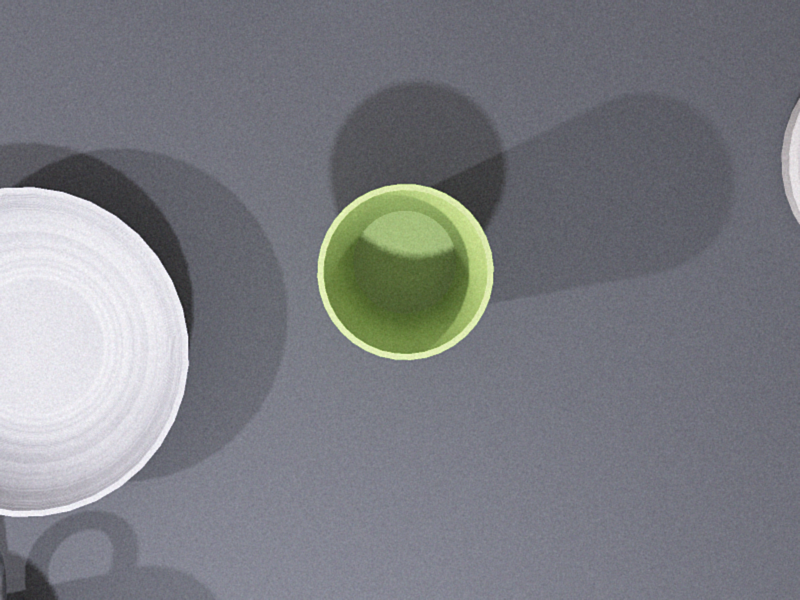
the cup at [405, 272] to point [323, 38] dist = 0.5 ft
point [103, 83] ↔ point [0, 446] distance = 0.7 ft
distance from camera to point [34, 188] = 4.4 ft
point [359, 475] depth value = 4.6 ft
